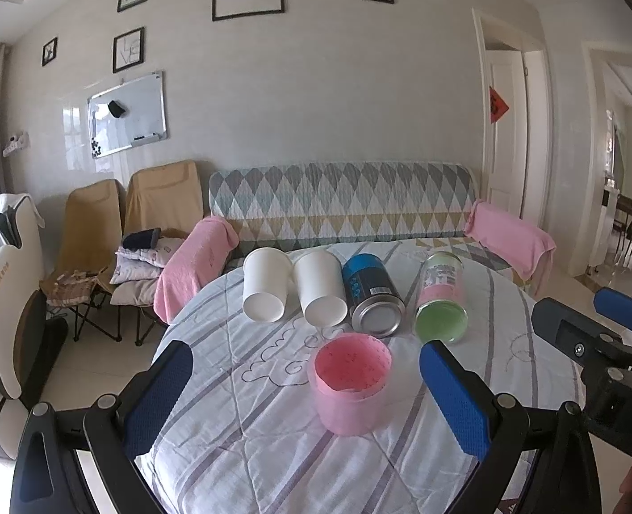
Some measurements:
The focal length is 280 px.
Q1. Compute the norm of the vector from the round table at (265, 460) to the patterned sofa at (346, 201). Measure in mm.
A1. Around 1317 millimeters, point to point.

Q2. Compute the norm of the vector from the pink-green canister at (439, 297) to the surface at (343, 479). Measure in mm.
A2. Around 201 millimeters, point to point.

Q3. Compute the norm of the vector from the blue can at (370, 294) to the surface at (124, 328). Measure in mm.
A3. Around 1661 millimeters, point to point.

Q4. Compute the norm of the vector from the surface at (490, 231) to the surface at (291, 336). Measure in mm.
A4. Around 1439 millimeters, point to point.

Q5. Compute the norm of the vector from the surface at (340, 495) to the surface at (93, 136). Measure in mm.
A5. Around 1997 millimeters, point to point.

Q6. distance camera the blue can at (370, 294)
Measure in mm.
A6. Somewhere near 292 millimeters.

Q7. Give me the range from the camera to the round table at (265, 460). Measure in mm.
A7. Depth: 169 millimeters.

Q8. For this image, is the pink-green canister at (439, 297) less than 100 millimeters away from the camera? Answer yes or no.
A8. No

